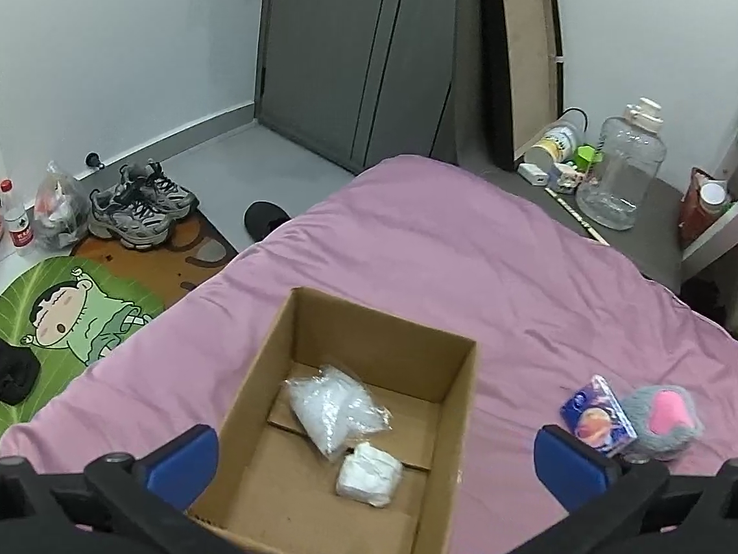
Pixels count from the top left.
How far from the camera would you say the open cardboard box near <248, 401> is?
321mm
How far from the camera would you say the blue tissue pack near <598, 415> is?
407mm
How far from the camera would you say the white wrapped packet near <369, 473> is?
346mm
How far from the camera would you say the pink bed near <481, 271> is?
549mm
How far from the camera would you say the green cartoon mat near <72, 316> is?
930mm
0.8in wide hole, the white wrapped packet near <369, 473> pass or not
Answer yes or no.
No
